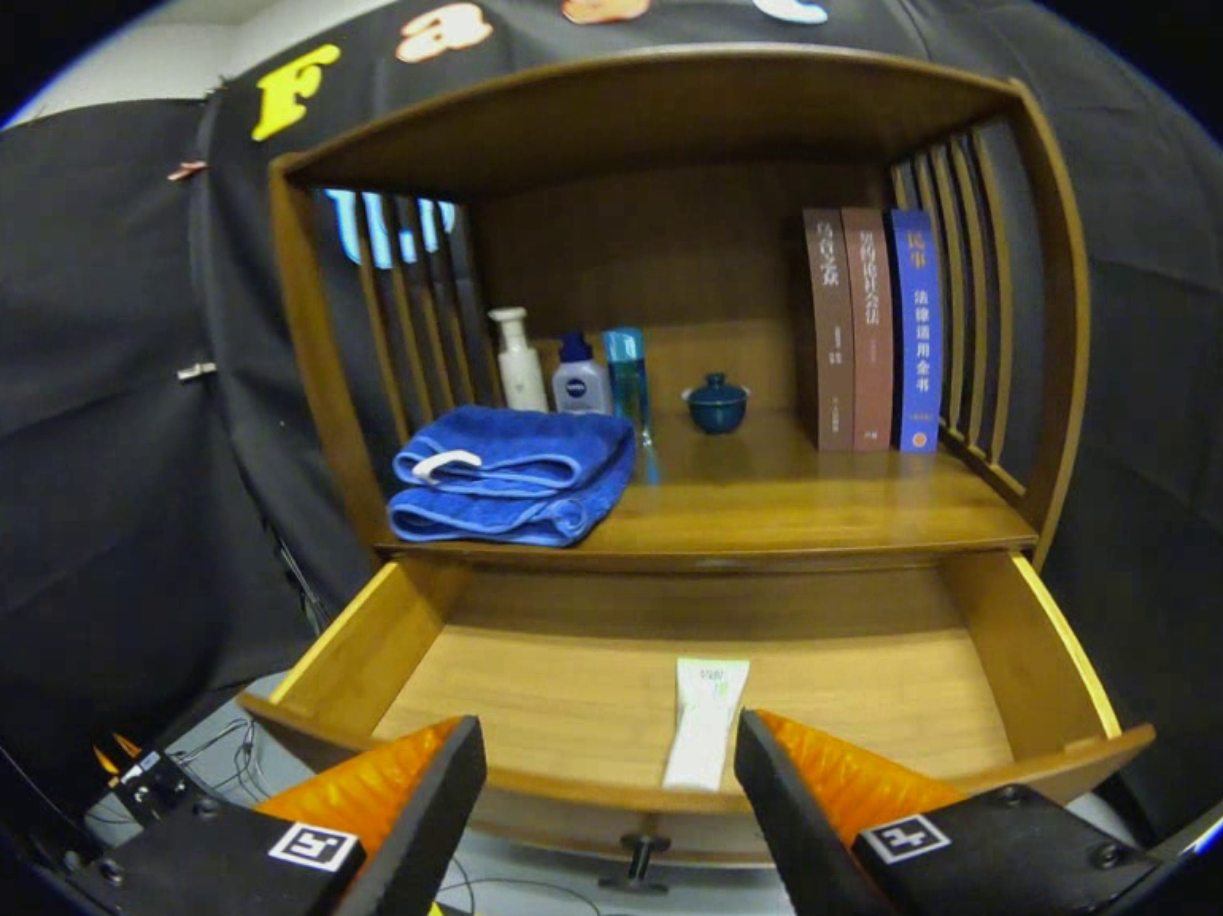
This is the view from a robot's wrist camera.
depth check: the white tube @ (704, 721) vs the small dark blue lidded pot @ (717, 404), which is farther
the small dark blue lidded pot

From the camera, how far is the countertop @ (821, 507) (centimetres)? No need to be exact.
about 38 centimetres

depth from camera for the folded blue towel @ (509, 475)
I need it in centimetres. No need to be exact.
about 39 centimetres

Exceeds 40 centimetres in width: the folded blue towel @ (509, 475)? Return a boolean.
false

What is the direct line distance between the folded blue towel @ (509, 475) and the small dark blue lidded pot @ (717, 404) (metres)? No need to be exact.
about 0.25 metres

